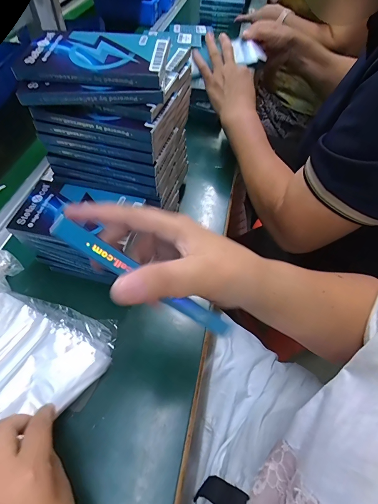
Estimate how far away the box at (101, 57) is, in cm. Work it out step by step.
Opposite edges: (20, 55), (166, 63)
True span ≈ 14.1 cm
Span in the image = √((166 − 20)² + (63 − 55)²) = 146 px
Focal length ≈ 290 px
Depth = focal length × true span ÷ span in the image = 290 × 14.1 ÷ 146 = 28.0 cm
